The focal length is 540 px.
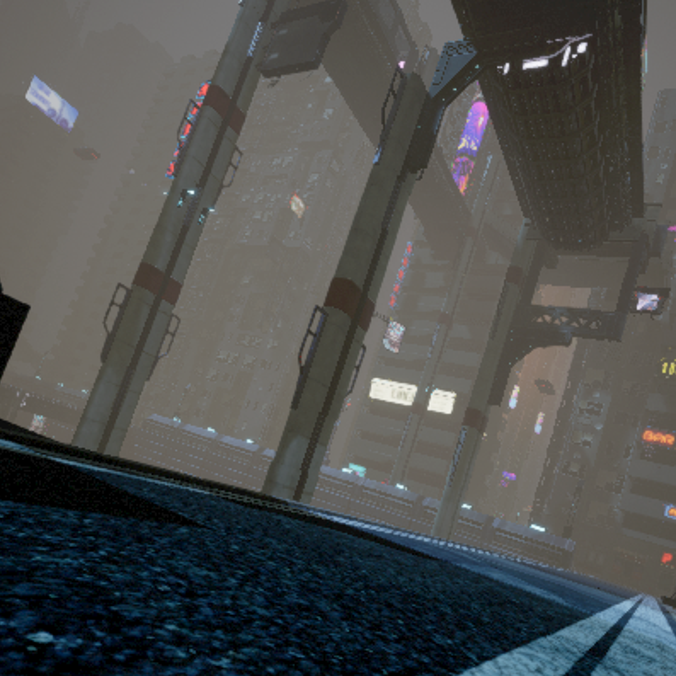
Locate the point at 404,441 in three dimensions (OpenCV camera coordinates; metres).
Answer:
(6.03, 9.70, 48.86)

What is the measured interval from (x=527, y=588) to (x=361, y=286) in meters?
14.9

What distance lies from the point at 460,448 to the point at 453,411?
88.6ft

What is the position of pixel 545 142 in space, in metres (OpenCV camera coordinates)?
(8.17, -7.49, 22.82)

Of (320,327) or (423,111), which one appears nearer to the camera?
(320,327)

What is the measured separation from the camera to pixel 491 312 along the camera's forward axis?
59.8m

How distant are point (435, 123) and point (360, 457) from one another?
46.5m

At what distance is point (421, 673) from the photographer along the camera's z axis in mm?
1240

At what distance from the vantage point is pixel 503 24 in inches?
805

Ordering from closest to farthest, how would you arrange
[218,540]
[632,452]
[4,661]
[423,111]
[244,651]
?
[4,661] → [244,651] → [218,540] → [423,111] → [632,452]

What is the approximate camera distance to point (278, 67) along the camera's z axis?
27.5m

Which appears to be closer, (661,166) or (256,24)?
(256,24)

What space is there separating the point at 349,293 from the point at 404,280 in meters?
49.0

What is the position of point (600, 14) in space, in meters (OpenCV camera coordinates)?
(8.36, -10.10, 19.09)

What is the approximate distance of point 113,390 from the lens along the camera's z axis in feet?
77.4

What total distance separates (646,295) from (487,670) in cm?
3384

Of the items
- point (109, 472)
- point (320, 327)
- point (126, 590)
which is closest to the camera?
point (126, 590)

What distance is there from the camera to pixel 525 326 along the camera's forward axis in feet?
107

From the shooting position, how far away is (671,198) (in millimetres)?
56480

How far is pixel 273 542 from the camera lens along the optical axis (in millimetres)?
2715

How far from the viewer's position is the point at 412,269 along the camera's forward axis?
69.0m

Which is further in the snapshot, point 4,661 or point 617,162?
point 617,162

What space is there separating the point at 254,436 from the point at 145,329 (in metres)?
49.6
